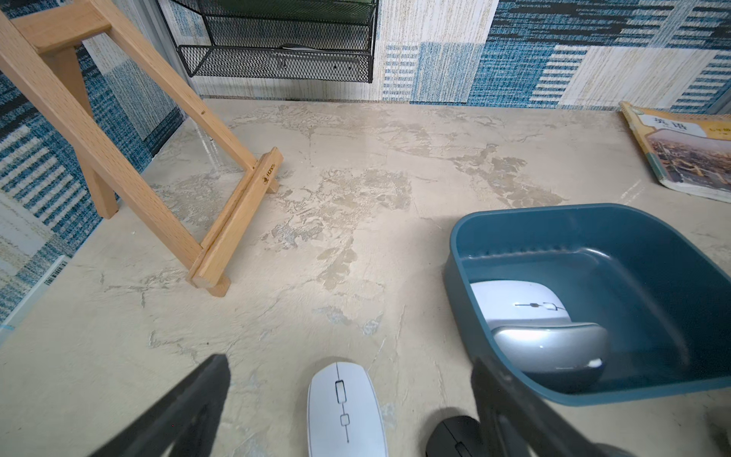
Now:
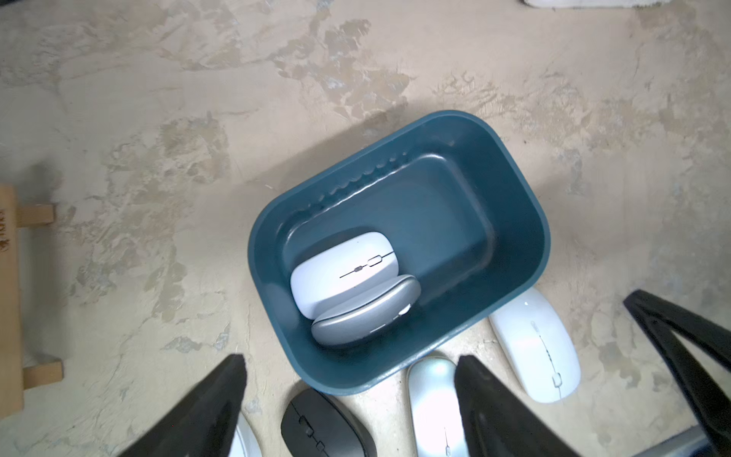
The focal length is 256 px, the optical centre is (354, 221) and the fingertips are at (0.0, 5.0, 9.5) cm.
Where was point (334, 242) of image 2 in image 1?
[505, 279]
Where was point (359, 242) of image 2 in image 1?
[531, 285]
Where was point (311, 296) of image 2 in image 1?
[489, 308]
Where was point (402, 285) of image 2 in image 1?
[589, 327]
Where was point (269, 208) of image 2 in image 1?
[469, 217]
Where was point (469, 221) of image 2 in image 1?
[648, 321]
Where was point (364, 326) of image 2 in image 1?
[550, 354]
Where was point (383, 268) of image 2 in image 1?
[558, 317]
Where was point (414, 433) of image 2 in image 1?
out of view
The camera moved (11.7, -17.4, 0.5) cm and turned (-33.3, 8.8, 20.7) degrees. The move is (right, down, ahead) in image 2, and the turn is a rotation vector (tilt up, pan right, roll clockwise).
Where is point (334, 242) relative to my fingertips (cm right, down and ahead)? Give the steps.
Same point in image 1: (505, 279)
Lens distortion: small
Corrected for the turn = (505, 279) rotated by (33.3, -8.8, -20.7) degrees = (451, 76)
Disparity in y = 76 - 242 = -166 px
Pixels from centre = 76 - 221 = -145 px
Depth = (focal length * move down - pixels from centre * move ahead) / disparity = (256 * (-17.4) - (-145) * 0.5) / (-166) = (-4454.4 - (-72.5)) / (-166) = -4381.9 / (-166) = 26.4 cm
Right of the camera ≈ -2.0 cm
Down from the camera ≈ 2.0 cm
Offset = (right, down, depth) - fingertips = (-2.0, 2.0, 26.4) - (0.0, 5.0, 9.5) = (-2.0, -3.0, 16.9) cm
Is that point where the fingertips would close? no
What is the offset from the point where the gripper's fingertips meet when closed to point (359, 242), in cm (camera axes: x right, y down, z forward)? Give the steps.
Same point in image 1: (531, 285)
Lens distortion: small
Corrected for the turn = (531, 285) rotated by (33.3, -8.8, -20.7) degrees = (475, 73)
Disparity in y = 73 - 242 = -169 px
Pixels from centre = 73 - 221 = -148 px
Depth = (focal length * move down - pixels from centre * move ahead) / disparity = (256 * (-17.4) - (-148) * 0.5) / (-169) = (-4454.4 - (-74)) / (-169) = -4380.4 / (-169) = 25.9 cm
Right of the camera ≈ 0.6 cm
Down from the camera ≈ 1.9 cm
Offset = (right, down, depth) - fingertips = (0.6, 1.9, 25.9) - (0.0, 5.0, 9.5) = (0.6, -3.1, 16.4) cm
Is that point where the fingertips would close? no
